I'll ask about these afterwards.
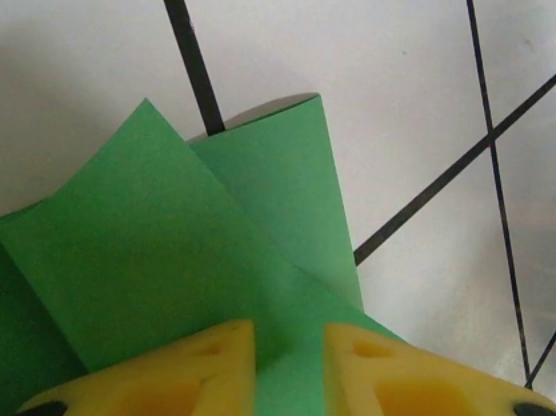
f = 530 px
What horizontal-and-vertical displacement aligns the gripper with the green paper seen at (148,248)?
Move the gripper 2.1 cm to the left and 2.5 cm up.
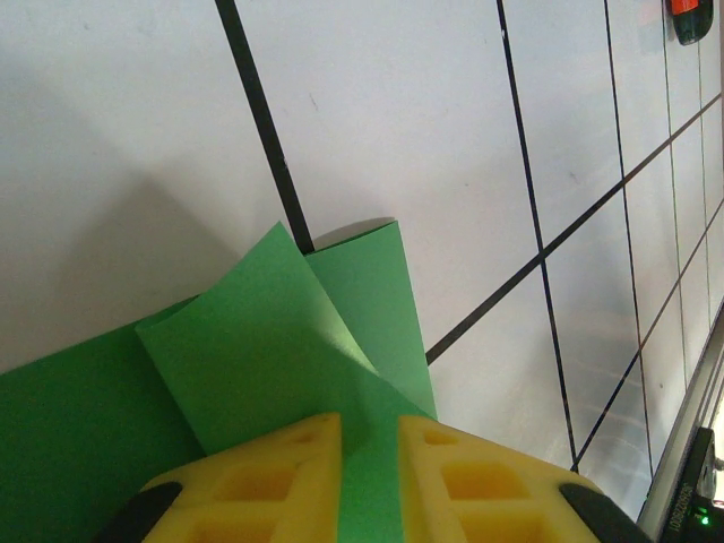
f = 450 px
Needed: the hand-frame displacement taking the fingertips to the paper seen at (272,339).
Move the gripper 1.8 cm to the left, 2.5 cm up and 0.1 cm back.
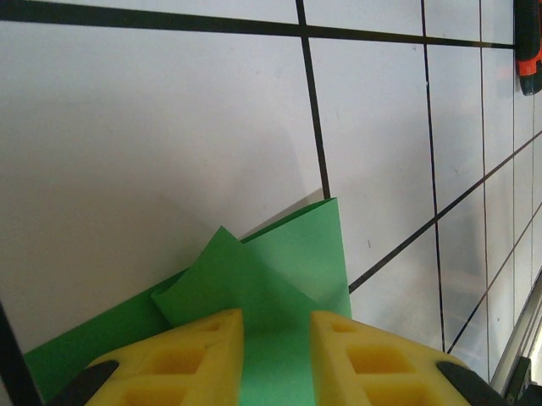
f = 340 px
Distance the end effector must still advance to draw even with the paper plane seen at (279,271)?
Looks like 1.8 cm.
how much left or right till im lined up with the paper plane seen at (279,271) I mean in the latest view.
Best guess: 0.2 cm to the right.
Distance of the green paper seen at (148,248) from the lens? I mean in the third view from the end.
Close to 7.9 cm.
